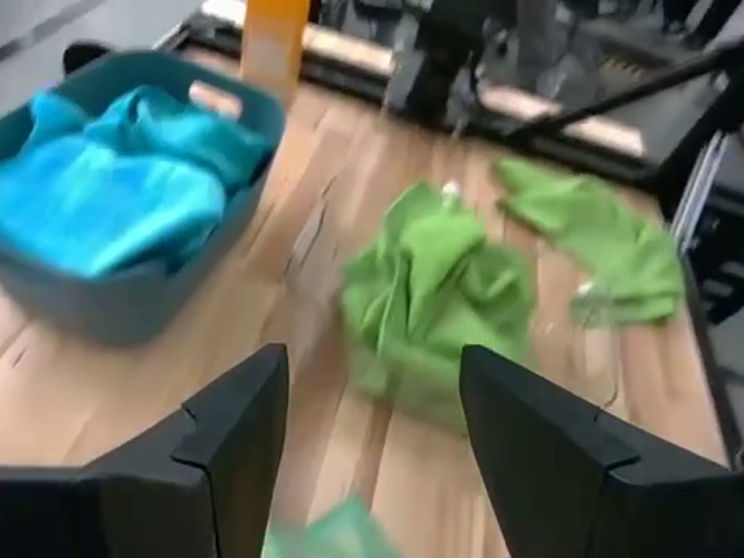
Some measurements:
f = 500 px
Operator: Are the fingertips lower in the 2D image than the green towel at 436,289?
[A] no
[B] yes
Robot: B
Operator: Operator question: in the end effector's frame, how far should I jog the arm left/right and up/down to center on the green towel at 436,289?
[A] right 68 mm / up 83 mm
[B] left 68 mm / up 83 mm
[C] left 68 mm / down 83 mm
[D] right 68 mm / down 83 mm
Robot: D
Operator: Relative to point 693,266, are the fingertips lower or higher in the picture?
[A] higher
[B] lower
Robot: B
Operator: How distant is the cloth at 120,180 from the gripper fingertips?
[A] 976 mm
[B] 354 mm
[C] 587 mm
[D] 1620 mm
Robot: B
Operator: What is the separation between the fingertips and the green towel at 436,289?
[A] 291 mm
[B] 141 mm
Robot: A
